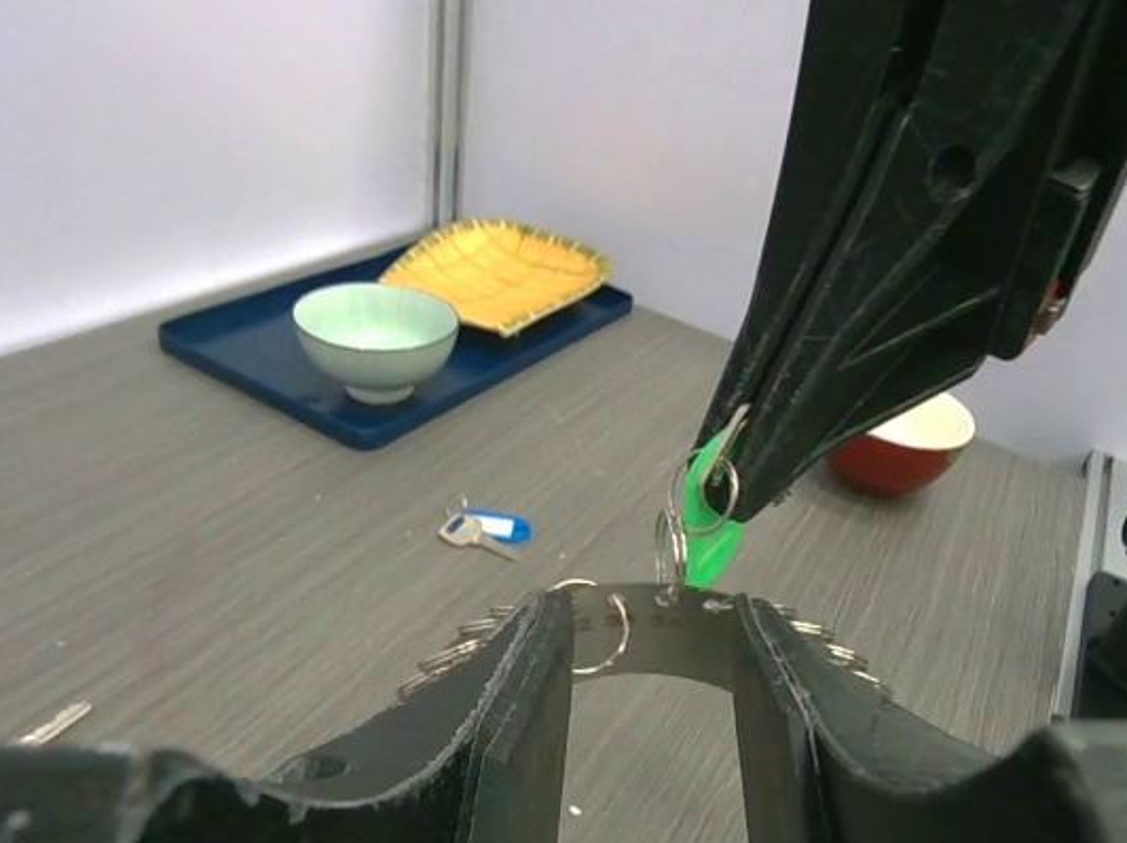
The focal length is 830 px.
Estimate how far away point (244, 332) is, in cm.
63.6
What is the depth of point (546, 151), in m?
0.84
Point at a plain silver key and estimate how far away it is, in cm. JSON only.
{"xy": [464, 529], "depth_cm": 49.7}
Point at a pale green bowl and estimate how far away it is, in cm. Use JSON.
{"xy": [341, 326], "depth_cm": 58.8}
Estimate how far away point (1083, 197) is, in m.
0.17
